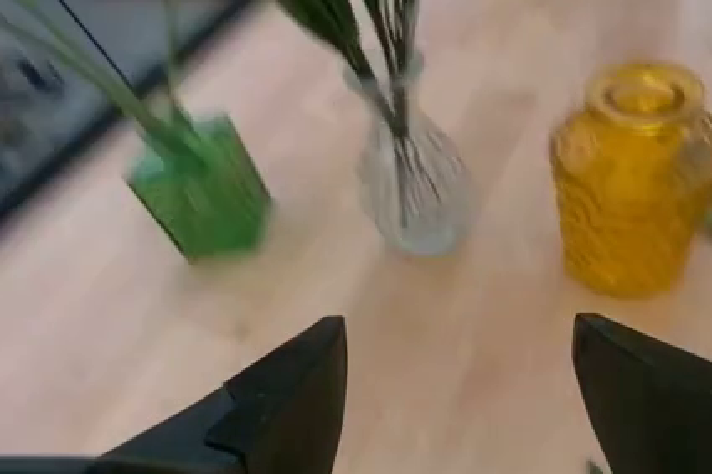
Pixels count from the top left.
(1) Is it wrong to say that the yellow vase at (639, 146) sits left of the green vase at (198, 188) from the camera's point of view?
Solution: Yes
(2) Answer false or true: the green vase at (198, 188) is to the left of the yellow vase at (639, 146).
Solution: True
